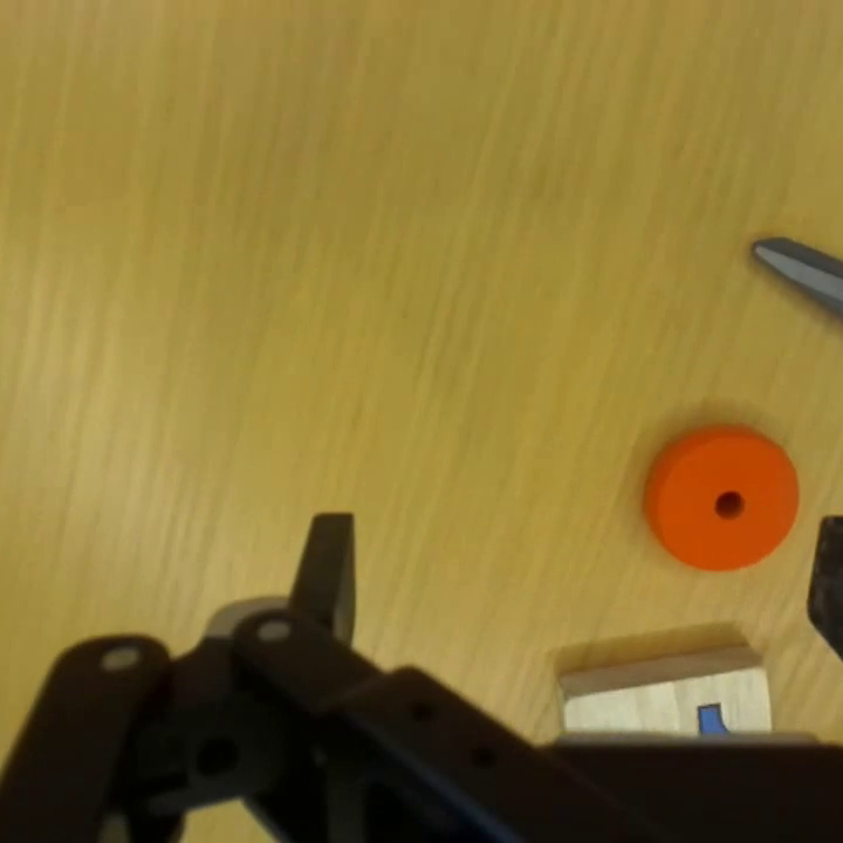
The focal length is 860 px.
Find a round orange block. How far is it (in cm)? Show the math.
Pixel: (703, 505)
Endpoints: (643, 498), (799, 498)
Span in pixels = 799 - 643 = 156 px
True span ≈ 3.7 cm
Depth = focal length · true span / span in pixels = 860 · 3.7 / 156 = 20.4 cm
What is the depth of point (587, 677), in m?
0.233
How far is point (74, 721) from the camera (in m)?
0.095
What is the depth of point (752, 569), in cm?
22.6
